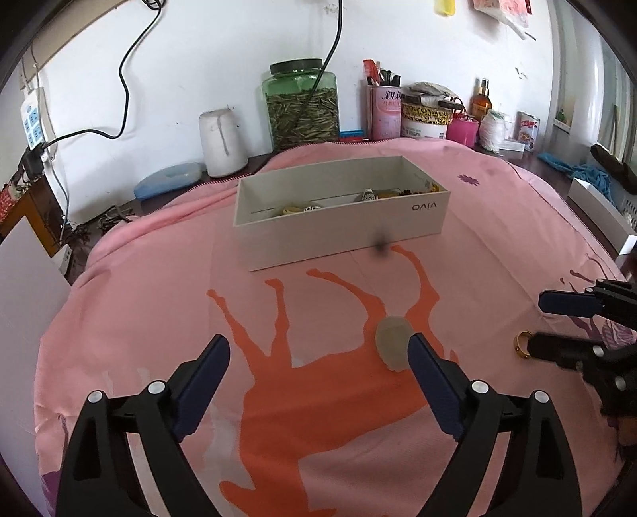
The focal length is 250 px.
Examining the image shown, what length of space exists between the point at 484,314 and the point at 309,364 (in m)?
0.13

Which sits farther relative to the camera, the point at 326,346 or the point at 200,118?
the point at 200,118

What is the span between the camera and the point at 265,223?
0.17 metres

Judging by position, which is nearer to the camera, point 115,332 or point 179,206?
point 115,332

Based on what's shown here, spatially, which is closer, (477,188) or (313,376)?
(313,376)

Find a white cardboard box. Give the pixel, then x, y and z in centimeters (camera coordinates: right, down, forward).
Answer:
(342,235), at (1.9, -2.9, 19.4)

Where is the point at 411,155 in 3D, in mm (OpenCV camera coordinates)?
(154, -194, 357)

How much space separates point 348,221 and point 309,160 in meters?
0.20

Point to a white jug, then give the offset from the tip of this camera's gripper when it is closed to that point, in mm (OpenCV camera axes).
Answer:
(221, 137), offset (-154, -245, 192)

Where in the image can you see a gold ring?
(522, 344)

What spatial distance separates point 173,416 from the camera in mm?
57

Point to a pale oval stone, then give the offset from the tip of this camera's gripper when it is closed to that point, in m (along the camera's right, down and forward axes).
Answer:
[392,344], offset (0.046, 0.011, 0.013)

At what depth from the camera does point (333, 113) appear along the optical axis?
0.33 meters

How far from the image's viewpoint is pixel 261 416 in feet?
0.39

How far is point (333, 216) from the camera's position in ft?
0.59

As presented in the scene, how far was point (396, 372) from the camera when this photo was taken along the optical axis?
0.13 metres

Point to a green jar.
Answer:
[299, 102]

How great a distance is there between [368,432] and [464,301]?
0.12 metres

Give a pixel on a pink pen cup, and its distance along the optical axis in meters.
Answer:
(384, 107), 0.355 meters

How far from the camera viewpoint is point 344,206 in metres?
0.18

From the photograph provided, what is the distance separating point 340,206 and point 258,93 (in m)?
0.34

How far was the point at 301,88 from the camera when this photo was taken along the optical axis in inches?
11.47

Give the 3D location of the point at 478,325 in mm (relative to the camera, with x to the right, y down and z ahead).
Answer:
(113, 39, 145)
